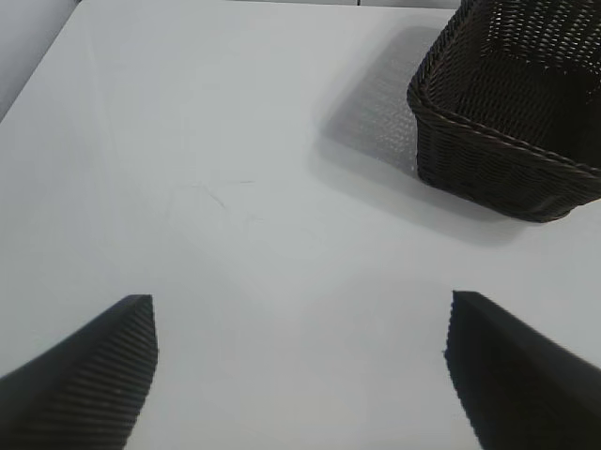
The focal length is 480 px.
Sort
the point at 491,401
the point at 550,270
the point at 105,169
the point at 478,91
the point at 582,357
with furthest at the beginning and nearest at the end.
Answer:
the point at 478,91
the point at 105,169
the point at 550,270
the point at 582,357
the point at 491,401

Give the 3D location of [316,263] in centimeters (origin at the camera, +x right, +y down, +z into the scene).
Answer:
(0.9, 4.3, 41.0)

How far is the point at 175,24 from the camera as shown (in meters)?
0.617

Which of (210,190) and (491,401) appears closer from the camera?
(491,401)

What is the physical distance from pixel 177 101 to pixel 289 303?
0.273 meters

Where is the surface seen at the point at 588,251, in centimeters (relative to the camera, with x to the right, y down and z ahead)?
(24.8, 3.4, 42.9)

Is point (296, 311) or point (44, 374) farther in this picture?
point (296, 311)

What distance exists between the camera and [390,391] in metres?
0.347

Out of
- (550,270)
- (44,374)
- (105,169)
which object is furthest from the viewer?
(105,169)

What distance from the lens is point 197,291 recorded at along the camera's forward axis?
390 mm

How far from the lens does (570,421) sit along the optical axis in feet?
0.245

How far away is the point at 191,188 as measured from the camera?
0.457 meters

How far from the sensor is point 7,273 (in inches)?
15.52

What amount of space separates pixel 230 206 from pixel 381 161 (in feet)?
0.520

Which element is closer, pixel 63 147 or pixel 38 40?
pixel 63 147

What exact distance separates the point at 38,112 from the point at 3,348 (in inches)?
10.37

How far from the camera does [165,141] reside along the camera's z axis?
0.494 m

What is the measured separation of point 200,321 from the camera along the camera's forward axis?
0.374 m

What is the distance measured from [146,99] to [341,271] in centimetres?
29.4

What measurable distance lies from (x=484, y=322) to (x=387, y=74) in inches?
20.07

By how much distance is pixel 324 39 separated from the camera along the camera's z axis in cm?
61.0

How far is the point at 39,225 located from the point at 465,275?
0.367 m

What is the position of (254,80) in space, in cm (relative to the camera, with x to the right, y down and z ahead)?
(-5.9, -15.3, 55.8)
